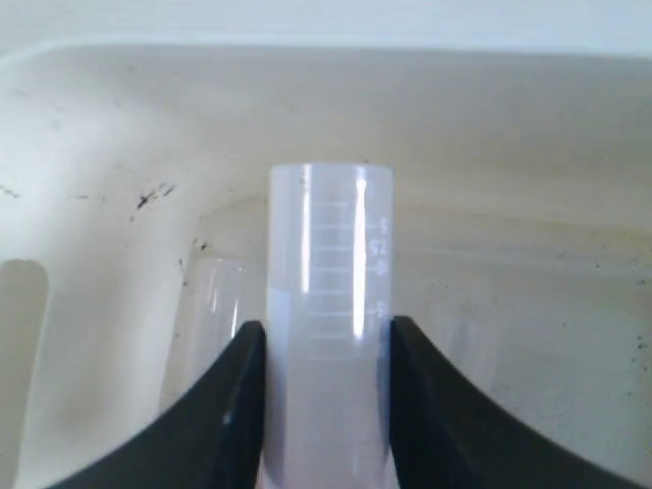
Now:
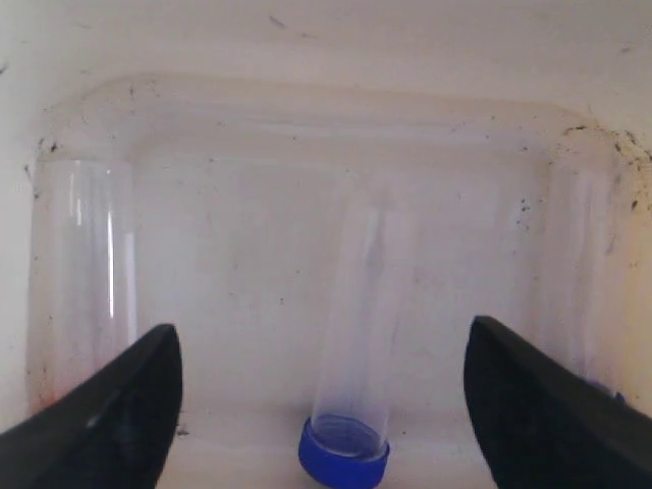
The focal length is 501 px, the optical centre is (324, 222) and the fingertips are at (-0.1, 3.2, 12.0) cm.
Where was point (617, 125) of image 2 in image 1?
out of view
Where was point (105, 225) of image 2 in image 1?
[232, 313]
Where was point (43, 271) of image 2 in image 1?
[180, 346]
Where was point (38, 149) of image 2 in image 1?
[192, 246]
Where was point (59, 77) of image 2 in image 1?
[215, 193]
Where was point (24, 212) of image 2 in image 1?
[174, 297]
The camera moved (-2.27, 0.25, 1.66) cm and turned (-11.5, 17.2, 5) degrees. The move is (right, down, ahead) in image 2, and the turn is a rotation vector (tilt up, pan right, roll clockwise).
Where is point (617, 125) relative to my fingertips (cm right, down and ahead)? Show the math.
Same point in image 1: out of view, so can't triangulate
Depth ≈ 19.4 cm
Right of the camera ≈ 11.2 cm
Down from the camera ≈ -3.7 cm
From the fingertips = (right, down, depth) - fingertips = (11.2, -3.7, 19.4) - (-0.1, 3.2, 12.0) = (11.3, -6.9, 7.4) cm
Between the fingers? no
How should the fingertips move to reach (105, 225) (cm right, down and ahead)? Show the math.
Same point in image 1: (232, 313)
Lens distortion: small
With the camera's turn undone = (232, 313) rotated by (11.5, -17.2, -5) degrees = (70, 230)
Shift in x = 70 - 105 = -35 px
Pixels from centre = 70 - 324 = -254 px
Depth = (focal length * move right - pixels from centre * move ahead) / shift = (501 * (-2.27) - (-254) * 1.66) / (-35) = (-1137.27 - (-421.64)) / (-35) = -715.63 / (-35) = 20.4 cm
Right of the camera = (x - centre x) * depth / focal length = (105 - 324) * 20.4 / 501 = -8.9 cm
Down from the camera = (y - centre y) * depth / focal length = (225 - 222) * 20.4 / 501 = 0.1 cm
From the fingertips = (right, down, depth) - fingertips = (-8.9, 0.1, 20.4) - (-0.1, 3.2, 12.0) = (-8.8, -3.1, 8.4) cm
Between the fingers? no
